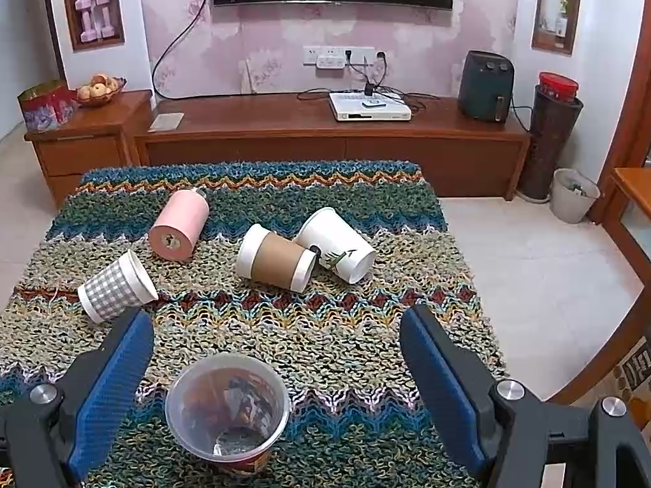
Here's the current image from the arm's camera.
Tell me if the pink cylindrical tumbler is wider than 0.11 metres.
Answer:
nope
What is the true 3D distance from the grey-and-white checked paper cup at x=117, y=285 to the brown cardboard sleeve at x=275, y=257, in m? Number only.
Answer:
0.189
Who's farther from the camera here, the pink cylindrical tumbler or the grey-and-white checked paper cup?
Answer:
pink cylindrical tumbler
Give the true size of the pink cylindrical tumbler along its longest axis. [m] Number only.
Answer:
0.106
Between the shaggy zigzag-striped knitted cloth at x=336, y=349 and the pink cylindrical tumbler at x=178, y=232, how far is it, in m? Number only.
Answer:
0.248
